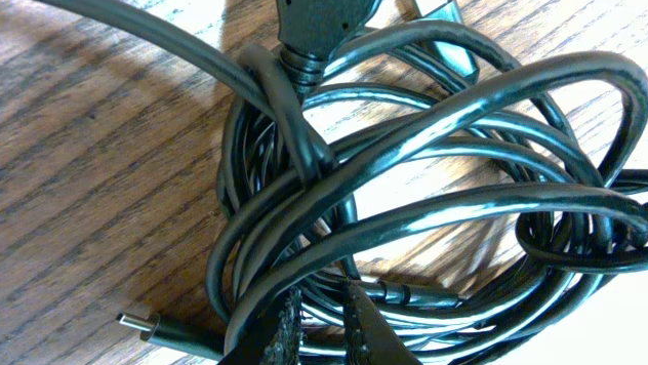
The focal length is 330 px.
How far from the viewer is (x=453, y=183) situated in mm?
112

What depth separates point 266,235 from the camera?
6.6 centimetres

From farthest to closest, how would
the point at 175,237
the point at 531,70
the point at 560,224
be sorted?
the point at 560,224
the point at 175,237
the point at 531,70

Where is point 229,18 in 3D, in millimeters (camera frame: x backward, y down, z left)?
(-75, -37, 21)

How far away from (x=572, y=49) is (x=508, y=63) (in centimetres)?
4.5

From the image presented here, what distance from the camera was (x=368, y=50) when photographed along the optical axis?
0.072 metres

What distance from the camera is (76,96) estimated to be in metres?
0.069

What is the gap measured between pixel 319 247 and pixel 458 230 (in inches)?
2.95

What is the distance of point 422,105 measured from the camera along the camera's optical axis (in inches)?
3.70

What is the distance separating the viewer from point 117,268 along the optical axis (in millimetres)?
80

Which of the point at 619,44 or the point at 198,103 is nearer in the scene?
the point at 198,103

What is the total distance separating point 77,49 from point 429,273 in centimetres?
11.8

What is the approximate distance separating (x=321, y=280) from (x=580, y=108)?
0.385 feet

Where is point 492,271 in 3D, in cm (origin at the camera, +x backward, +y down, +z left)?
(-13.2, 3.5, -6.7)

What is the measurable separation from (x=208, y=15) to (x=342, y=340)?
10.1 cm

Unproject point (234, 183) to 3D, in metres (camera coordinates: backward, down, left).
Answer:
(-0.076, 0.000, 0.020)

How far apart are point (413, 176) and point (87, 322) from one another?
9.7 cm

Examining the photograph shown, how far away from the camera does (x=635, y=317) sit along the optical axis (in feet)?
0.618

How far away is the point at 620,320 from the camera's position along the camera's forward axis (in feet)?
0.602

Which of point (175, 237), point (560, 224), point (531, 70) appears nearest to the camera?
point (531, 70)

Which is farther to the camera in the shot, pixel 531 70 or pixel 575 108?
pixel 575 108

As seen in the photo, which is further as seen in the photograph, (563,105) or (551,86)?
(563,105)

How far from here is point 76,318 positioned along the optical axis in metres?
0.080
